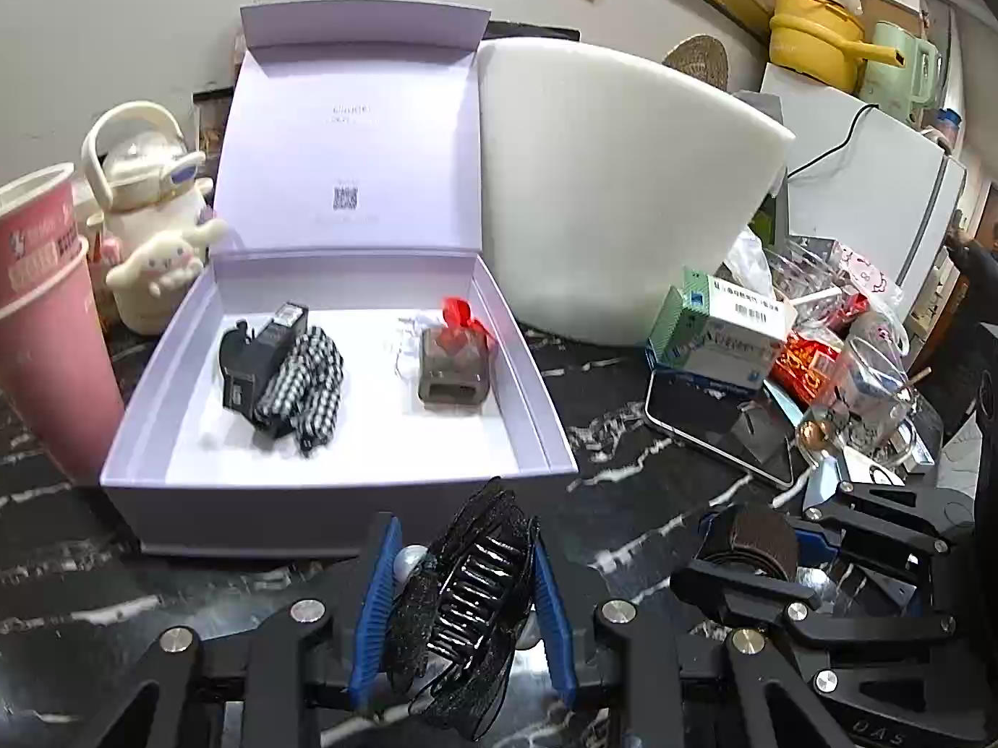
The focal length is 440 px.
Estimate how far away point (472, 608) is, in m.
0.098
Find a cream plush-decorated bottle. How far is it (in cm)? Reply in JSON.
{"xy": [153, 227], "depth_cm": 24.4}
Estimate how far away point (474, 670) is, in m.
0.091
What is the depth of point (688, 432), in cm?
30.7
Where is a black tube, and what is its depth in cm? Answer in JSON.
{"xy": [261, 358], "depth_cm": 23.7}
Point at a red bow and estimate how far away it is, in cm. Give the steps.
Location: (456, 314)
Endpoints: (442, 305), (489, 331)
Size in the image = sqrt((489 - 442)**2 + (331 - 305)**2) = 54 px
True size ~ 3.8 cm
Depth = focal length * true size / size in the image = 440 * 3.8 / 54 = 31.0 cm
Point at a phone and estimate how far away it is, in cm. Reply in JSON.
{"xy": [719, 423], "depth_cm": 32.2}
